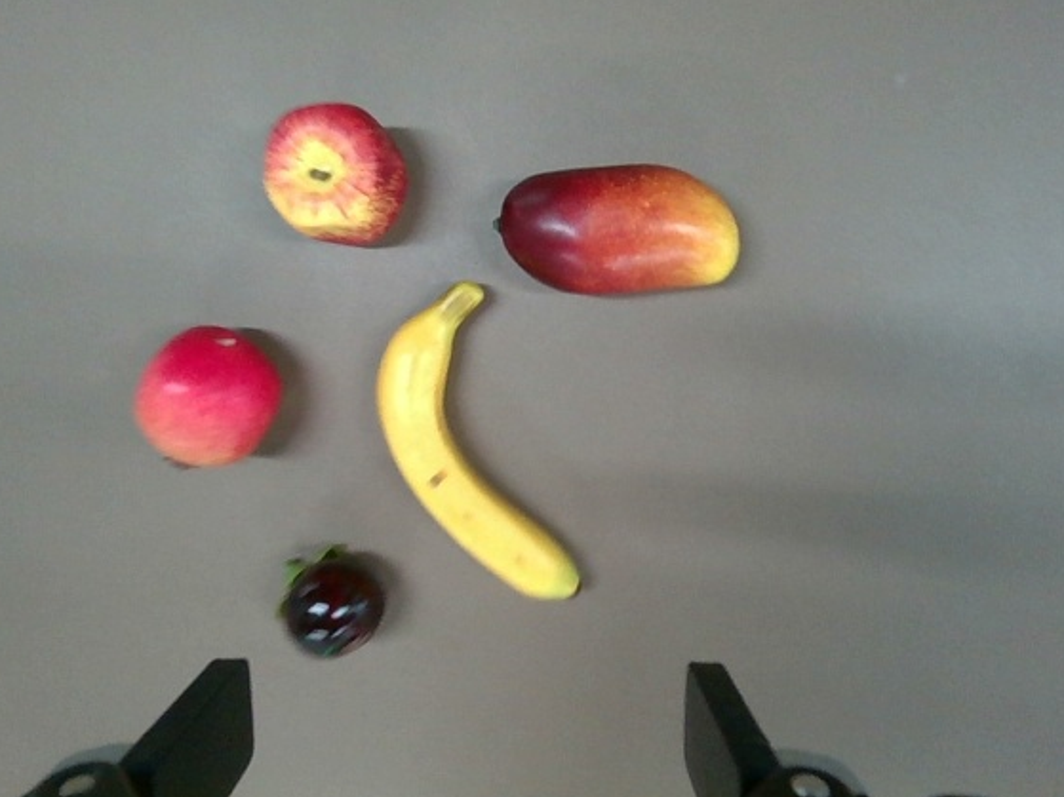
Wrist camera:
- How much is the width of the pink-red fruit? Use mm.
- Something like 73 millimetres.
- Guess how far the banana is from the lens. Use mm.
- Approximately 414 millimetres.
- The banana at column 423, row 434 from the apple at column 337, row 172, distance? Use mm.
- Close to 145 millimetres.
